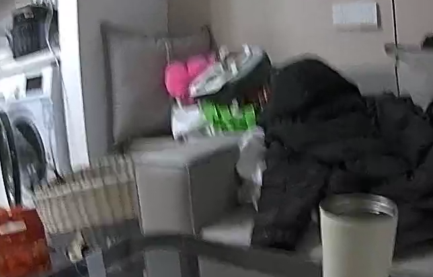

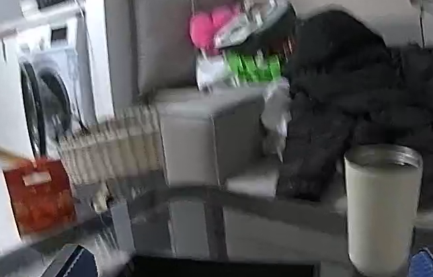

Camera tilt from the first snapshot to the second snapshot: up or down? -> Down.
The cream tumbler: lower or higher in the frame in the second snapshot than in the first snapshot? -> Higher.
